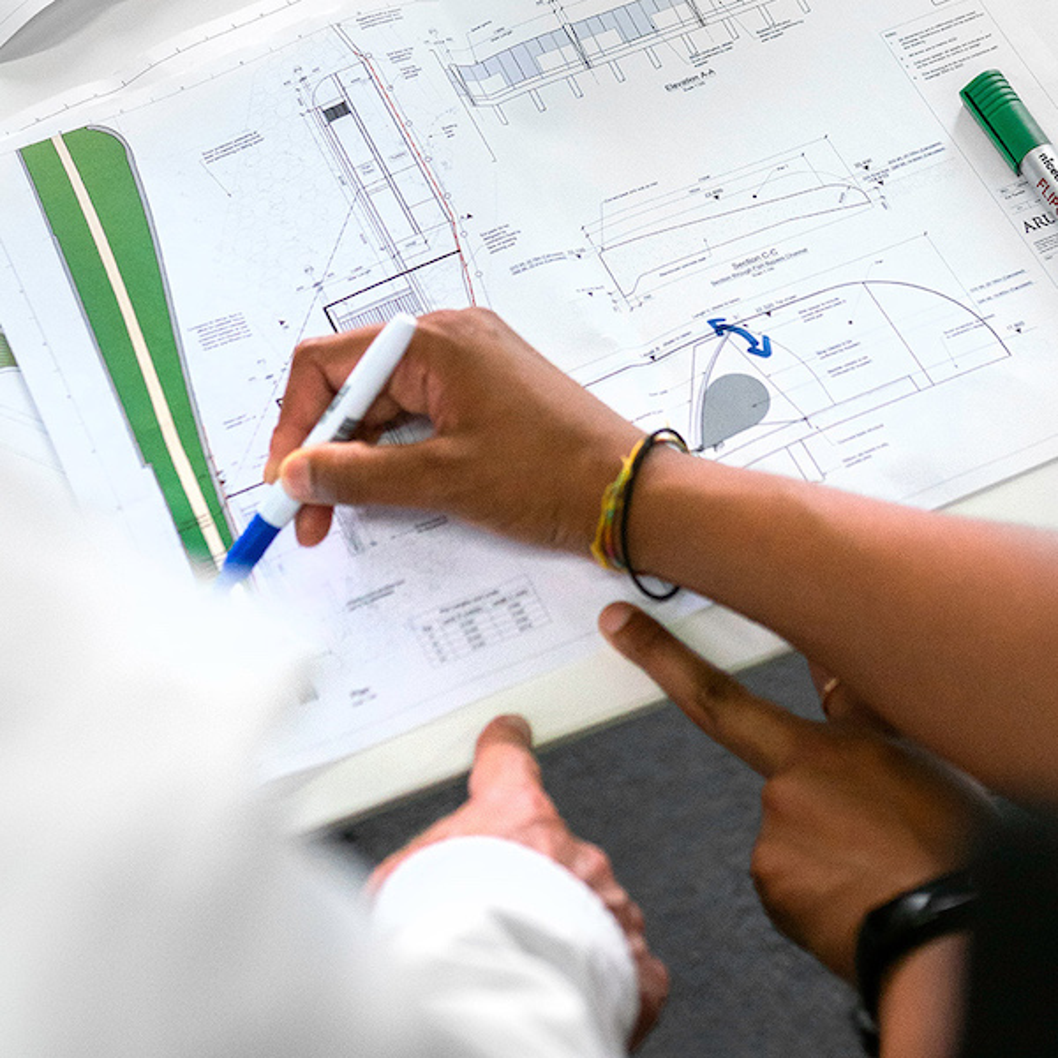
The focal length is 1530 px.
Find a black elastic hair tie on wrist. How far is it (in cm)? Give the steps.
Position in the image: (626, 510)
Opposite edges: (640, 589), (655, 431)
Apparent size = sqrt((655 - 640)**2 + (589 - 431)**2) = 159 px
Actual size ~ 6.1 cm
Depth = focal length * actual size / apparent size = 1530 * 6.1 / 159 = 58.7 cm
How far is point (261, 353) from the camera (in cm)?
60.6
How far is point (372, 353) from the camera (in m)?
0.567
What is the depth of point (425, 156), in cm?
62.7
